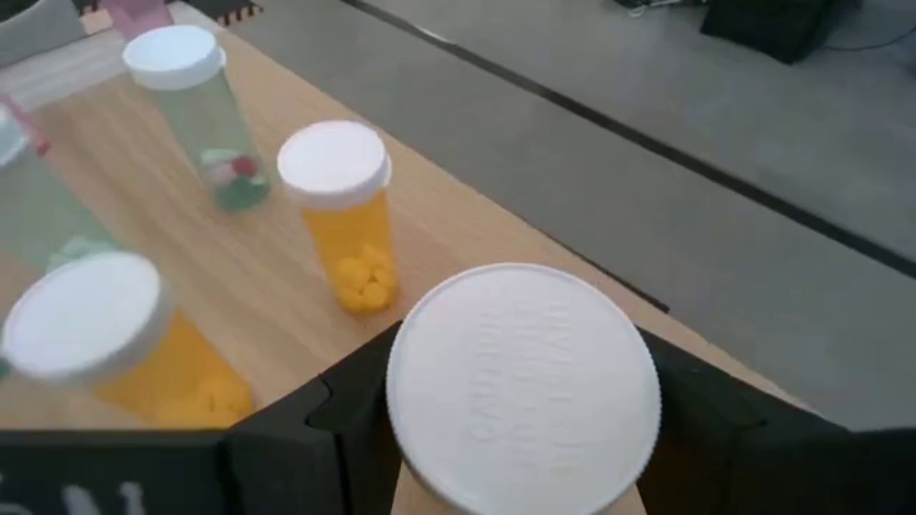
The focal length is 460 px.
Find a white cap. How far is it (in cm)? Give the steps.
Location: (525, 394)
Opposite edges: (387, 389), (659, 389)
Span in the image = 659 - 387 = 272 px
True span ~ 4.4 cm
Depth = focal length * true span / span in the image = 460 * 4.4 / 272 = 7.4 cm
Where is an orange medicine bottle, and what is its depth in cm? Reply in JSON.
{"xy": [100, 335], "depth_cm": 8.2}
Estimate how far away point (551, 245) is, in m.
0.173
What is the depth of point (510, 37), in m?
2.109
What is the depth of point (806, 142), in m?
1.729
